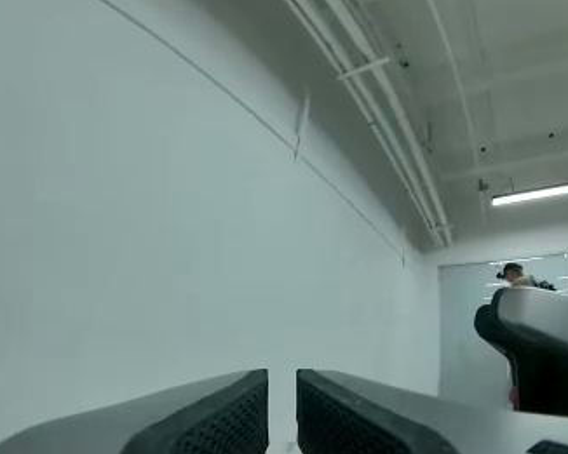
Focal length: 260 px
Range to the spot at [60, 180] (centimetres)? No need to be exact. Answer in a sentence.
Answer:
The distance between the lens and the spot at [60, 180] is 65 cm.
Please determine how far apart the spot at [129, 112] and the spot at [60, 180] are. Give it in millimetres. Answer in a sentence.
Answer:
The segment joining the spot at [129, 112] and the spot at [60, 180] has a length of 375 mm.
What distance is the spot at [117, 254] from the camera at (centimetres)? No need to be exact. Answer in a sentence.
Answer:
The spot at [117, 254] lies at roughly 77 cm from the camera.
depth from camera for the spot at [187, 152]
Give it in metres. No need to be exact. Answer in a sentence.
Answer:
From the lens, the spot at [187, 152] is about 1.06 m away.
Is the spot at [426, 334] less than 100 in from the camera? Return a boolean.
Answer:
False
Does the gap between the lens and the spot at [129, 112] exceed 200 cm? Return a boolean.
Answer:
False
